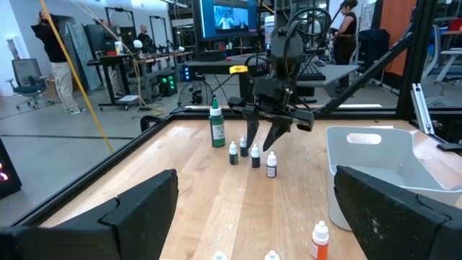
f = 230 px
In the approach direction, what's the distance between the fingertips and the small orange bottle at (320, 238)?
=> 4.2 inches more.
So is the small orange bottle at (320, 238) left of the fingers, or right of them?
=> Right for the small orange bottle at (320, 238).
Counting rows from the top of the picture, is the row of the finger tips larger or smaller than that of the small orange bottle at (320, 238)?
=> The row number is smaller for the finger tips.
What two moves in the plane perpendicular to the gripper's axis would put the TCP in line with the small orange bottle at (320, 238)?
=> Move the gripper 3.4 inches right and 5.7 inches down.
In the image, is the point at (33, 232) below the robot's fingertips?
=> Yes.
